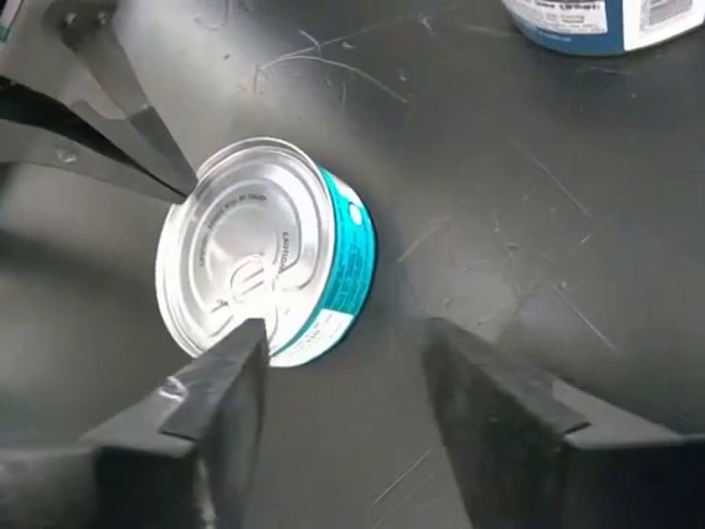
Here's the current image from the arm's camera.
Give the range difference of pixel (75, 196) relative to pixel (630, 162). Approximately 15.1 centimeters.
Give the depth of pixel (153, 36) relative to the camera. Approximately 29.4 centimeters.
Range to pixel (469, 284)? The depth is 16.4 centimeters.
